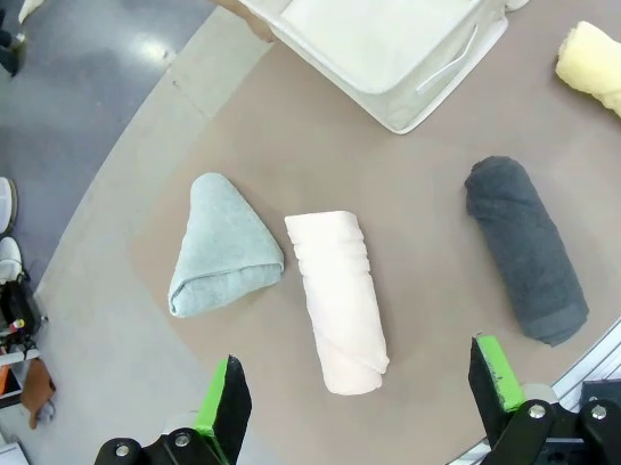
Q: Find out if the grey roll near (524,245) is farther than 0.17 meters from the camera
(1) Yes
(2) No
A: 1
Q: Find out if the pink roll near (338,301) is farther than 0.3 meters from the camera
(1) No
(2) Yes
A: 2
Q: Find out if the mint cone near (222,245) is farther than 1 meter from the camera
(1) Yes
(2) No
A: 2
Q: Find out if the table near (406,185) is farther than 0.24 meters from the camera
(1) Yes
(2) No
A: 1
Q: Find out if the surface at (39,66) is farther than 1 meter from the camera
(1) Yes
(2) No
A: 1
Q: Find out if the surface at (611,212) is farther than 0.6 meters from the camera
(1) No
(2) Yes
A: 1
